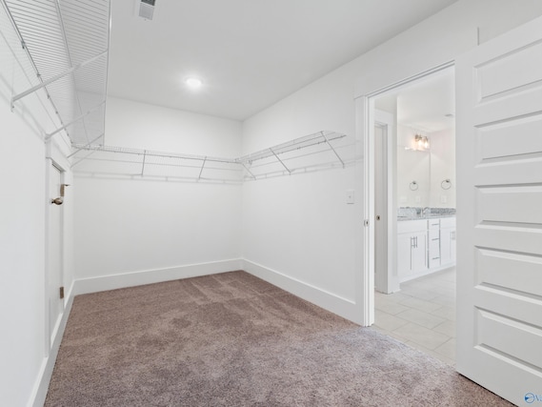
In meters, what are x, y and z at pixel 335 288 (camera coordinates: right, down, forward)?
(0.62, 0.82, 2.62)

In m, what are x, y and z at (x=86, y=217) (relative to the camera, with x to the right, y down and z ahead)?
(-2.14, 0.17, 3.02)

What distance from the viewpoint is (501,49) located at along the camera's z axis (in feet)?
4.96

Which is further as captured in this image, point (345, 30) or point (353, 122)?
point (353, 122)

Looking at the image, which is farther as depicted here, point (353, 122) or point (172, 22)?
point (353, 122)

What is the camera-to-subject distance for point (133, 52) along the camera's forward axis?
7.50 feet

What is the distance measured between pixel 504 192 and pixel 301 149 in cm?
190

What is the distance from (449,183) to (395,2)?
14.0 feet

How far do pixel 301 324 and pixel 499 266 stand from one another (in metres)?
1.47

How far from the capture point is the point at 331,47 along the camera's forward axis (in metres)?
2.27

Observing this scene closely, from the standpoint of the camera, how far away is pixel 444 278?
3.96m

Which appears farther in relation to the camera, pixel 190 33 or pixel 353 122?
pixel 353 122

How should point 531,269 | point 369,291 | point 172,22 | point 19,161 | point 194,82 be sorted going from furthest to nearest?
point 194,82
point 369,291
point 172,22
point 531,269
point 19,161

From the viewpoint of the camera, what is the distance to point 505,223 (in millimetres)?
1518

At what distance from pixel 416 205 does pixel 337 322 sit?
368 centimetres

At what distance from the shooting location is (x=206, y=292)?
10.3ft

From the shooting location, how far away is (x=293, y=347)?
1.98 m

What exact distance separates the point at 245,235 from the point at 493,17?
3.39 metres

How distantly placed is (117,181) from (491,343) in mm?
3686

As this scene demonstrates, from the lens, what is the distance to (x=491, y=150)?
156 centimetres

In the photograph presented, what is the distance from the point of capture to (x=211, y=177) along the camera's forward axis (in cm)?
390

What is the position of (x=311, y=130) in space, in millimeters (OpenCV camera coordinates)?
(429, -798, 2951)

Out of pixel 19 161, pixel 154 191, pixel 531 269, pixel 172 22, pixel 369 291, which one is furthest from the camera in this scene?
pixel 154 191
